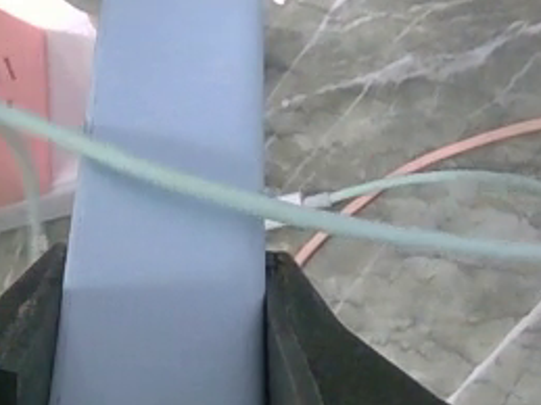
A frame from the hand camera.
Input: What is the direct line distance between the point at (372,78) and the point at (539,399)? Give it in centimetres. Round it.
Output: 10 centimetres
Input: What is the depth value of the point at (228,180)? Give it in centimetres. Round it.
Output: 13 centimetres
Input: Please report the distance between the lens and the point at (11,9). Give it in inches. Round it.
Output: 13 inches
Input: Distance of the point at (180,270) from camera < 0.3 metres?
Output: yes
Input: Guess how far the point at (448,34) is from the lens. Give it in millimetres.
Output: 268 millimetres
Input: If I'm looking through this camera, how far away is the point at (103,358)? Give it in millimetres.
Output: 114 millimetres
